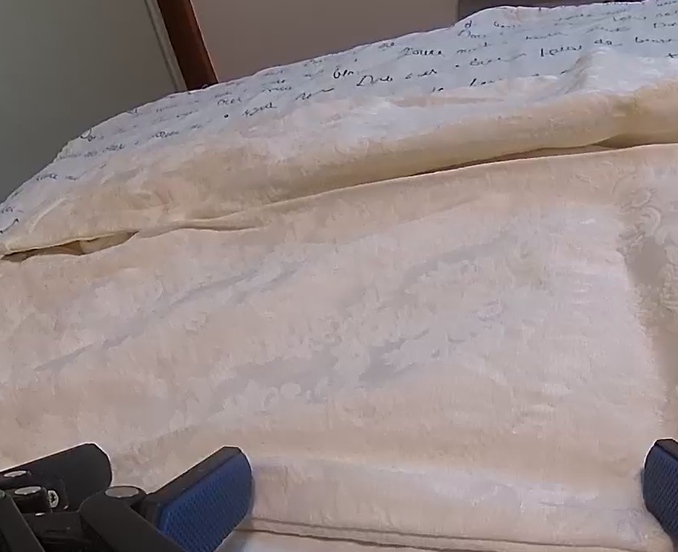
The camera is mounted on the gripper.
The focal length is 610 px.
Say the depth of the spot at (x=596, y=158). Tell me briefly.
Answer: The spot at (x=596, y=158) lies at roughly 9.7 in from the camera.
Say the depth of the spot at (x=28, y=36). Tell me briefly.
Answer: The spot at (x=28, y=36) lies at roughly 44.7 in from the camera.
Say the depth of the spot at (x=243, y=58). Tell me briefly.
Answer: The spot at (x=243, y=58) lies at roughly 64.9 in from the camera.
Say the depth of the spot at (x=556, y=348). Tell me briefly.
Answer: The spot at (x=556, y=348) lies at roughly 6.7 in from the camera.
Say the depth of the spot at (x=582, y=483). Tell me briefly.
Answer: The spot at (x=582, y=483) lies at roughly 5.3 in from the camera.
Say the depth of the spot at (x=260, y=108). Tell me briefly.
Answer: The spot at (x=260, y=108) lies at roughly 22.1 in from the camera.
